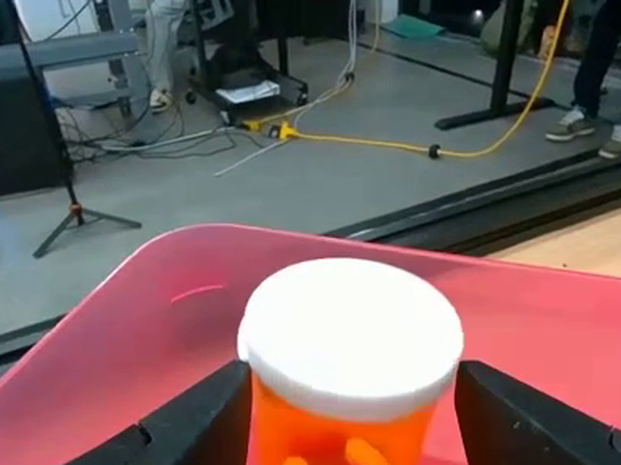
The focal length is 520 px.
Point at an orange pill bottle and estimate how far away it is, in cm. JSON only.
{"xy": [352, 336], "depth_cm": 9.5}
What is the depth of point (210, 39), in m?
3.070
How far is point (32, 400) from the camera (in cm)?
11.3
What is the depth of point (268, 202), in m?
2.016
